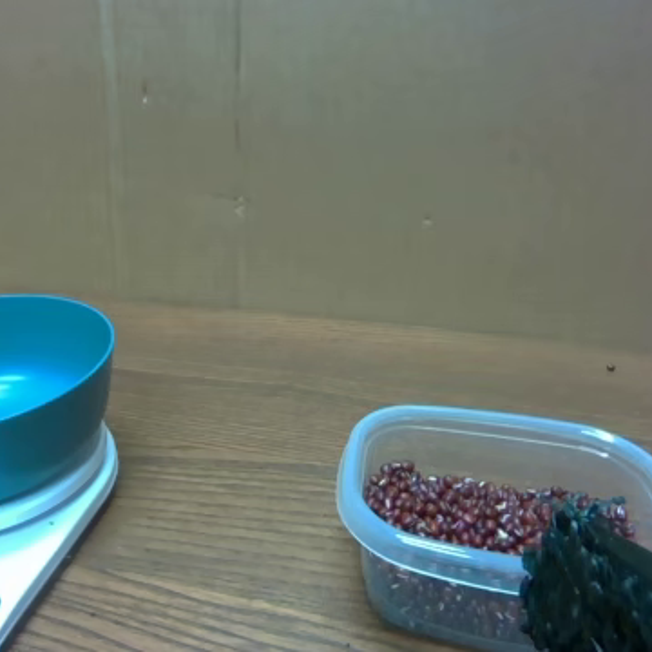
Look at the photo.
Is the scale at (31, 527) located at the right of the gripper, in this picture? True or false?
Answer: false
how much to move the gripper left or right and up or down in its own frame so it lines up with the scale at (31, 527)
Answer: left by 0.125 m; down by 0.164 m
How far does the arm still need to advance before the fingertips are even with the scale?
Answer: 0.173 m
